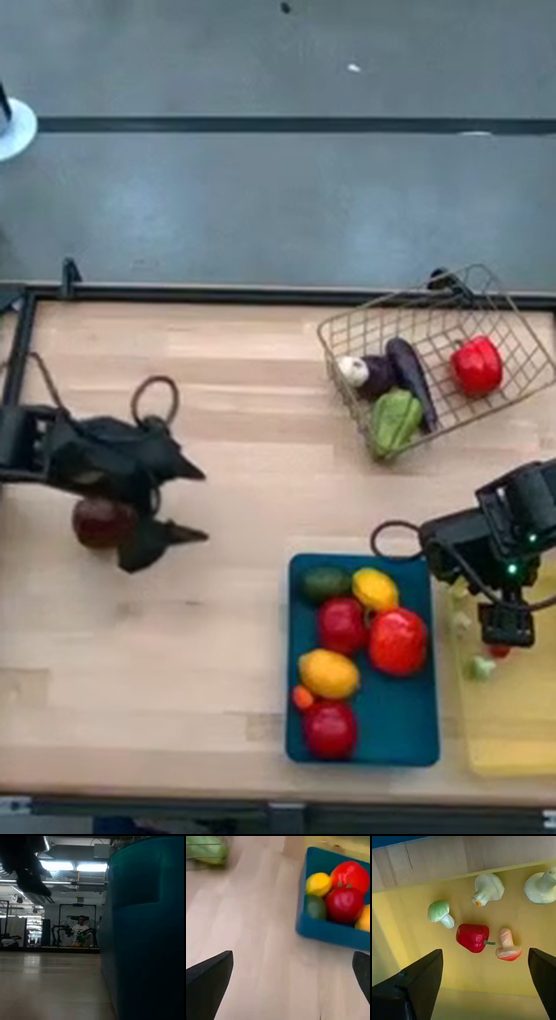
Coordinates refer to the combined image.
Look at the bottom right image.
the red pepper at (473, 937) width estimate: 3.7 cm
